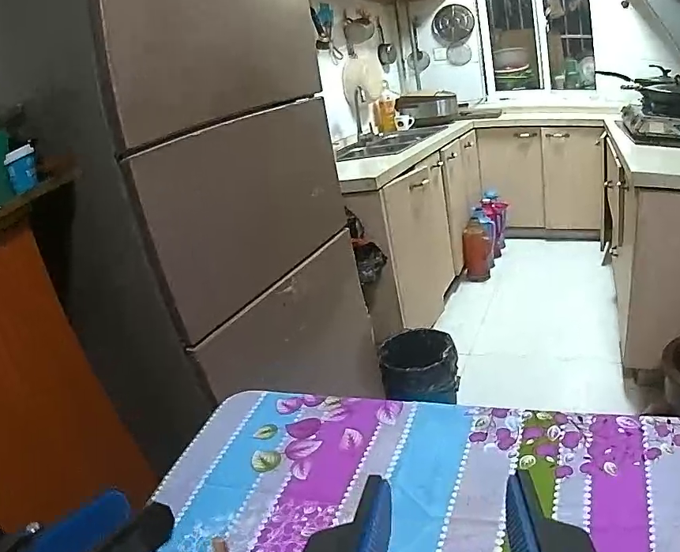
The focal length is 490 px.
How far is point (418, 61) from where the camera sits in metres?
3.12

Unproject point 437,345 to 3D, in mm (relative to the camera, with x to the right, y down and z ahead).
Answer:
(337, 239, 1637)

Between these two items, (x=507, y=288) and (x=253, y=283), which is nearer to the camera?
(x=253, y=283)

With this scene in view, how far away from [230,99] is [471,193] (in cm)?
203.3

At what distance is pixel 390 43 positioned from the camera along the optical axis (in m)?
2.97

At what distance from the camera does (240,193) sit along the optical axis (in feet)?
3.01

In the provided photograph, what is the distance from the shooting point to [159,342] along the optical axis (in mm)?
881

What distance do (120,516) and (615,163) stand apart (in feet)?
6.95

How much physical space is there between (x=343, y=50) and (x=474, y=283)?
4.846 ft

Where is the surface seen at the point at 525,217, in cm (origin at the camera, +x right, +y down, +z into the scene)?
(114.0, -39.6, 288.5)

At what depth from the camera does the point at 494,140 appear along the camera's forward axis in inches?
108.93

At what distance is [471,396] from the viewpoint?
1697mm

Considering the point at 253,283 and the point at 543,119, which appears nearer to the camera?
the point at 253,283

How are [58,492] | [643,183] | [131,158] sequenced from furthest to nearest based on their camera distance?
[643,183] → [58,492] → [131,158]

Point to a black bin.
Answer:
[419,365]

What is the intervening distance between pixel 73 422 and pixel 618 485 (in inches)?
37.21

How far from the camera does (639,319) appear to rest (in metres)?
1.38

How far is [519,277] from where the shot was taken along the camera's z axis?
98.02 inches
